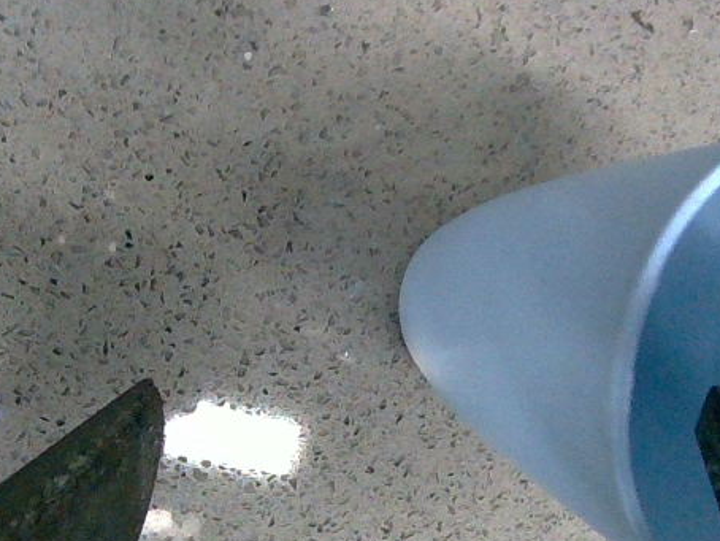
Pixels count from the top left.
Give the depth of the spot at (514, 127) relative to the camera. approx. 19.3 cm
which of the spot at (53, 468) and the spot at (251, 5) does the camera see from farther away the spot at (251, 5)
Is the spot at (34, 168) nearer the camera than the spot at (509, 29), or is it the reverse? the spot at (34, 168)
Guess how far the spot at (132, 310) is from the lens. approx. 15.8 cm
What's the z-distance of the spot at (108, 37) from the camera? approx. 15.3 cm
